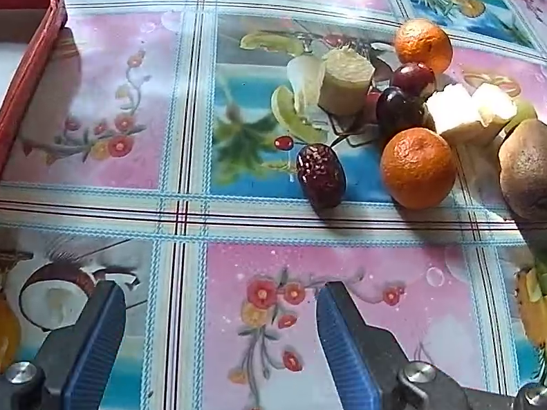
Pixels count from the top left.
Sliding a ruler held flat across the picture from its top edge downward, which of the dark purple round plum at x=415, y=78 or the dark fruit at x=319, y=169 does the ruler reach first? the dark purple round plum
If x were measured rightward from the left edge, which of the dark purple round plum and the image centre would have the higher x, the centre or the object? the object
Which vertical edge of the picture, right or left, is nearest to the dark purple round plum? right
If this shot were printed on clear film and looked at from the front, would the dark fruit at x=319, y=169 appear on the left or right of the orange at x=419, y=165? left
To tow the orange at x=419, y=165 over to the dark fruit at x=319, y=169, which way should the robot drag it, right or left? left
